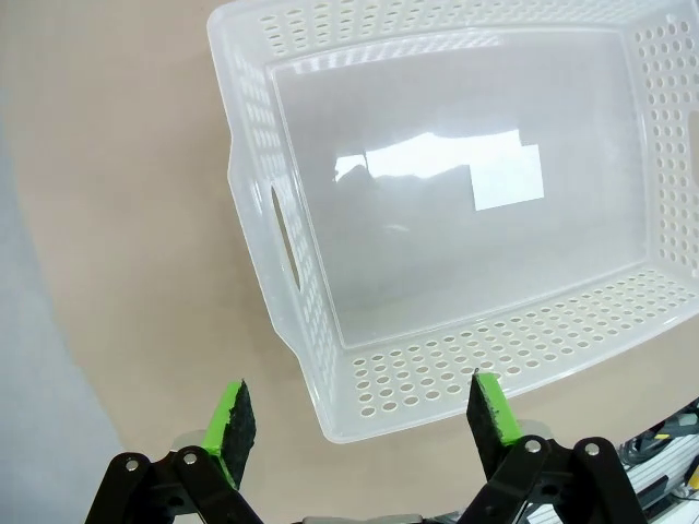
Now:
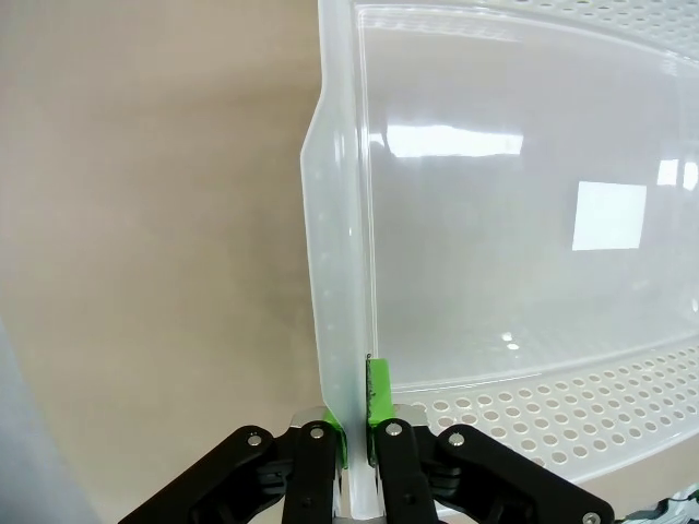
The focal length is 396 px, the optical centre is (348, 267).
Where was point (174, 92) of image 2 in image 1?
[210, 122]
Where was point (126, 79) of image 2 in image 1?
[166, 118]
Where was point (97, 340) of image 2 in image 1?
[172, 344]
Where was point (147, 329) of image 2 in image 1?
[218, 321]
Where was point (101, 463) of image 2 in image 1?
hidden
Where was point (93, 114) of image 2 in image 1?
[141, 151]
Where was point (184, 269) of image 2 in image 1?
[243, 261]
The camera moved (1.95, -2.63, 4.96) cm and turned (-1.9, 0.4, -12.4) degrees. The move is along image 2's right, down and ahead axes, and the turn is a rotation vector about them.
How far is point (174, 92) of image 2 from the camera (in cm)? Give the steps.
Match in image 1: (210, 122)
Lens distortion: too large to triangulate
Depth by eye ≈ 15.9 cm
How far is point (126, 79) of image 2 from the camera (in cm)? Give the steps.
Match in image 1: (166, 118)
Lens distortion: too large to triangulate
Depth by eye ≈ 15.5 cm
